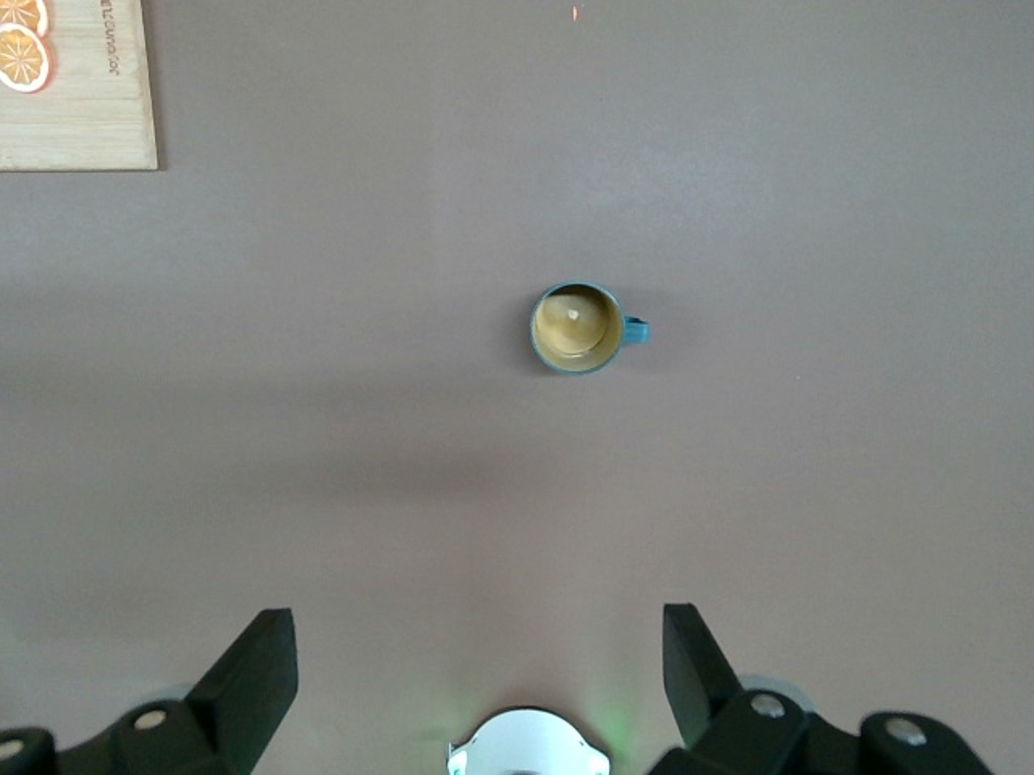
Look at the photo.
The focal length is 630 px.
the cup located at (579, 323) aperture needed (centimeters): 9
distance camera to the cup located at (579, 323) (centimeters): 63
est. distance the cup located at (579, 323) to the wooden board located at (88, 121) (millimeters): 523
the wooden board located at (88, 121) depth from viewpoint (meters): 0.61
